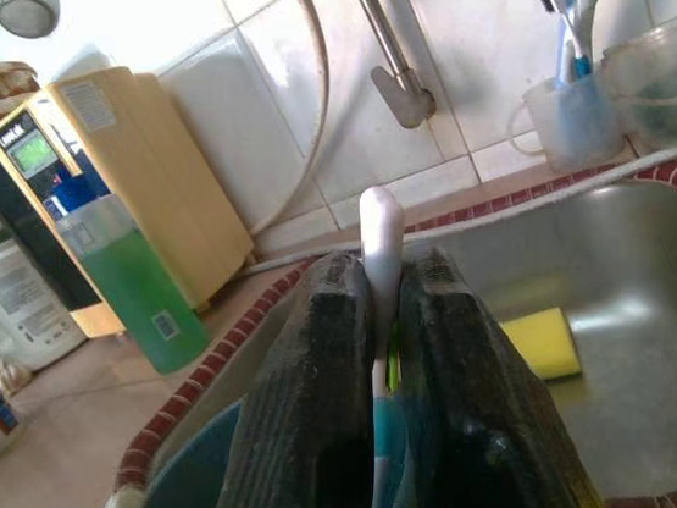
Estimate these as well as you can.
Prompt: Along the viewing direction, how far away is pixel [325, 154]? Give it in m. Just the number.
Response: 0.599

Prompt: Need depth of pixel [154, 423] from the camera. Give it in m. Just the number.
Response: 0.399

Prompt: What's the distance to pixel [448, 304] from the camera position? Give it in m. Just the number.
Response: 0.072

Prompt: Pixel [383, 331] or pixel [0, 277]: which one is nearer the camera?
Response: pixel [383, 331]

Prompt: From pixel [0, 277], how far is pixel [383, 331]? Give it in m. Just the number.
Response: 0.746

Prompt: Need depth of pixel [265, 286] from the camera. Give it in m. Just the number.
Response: 0.582

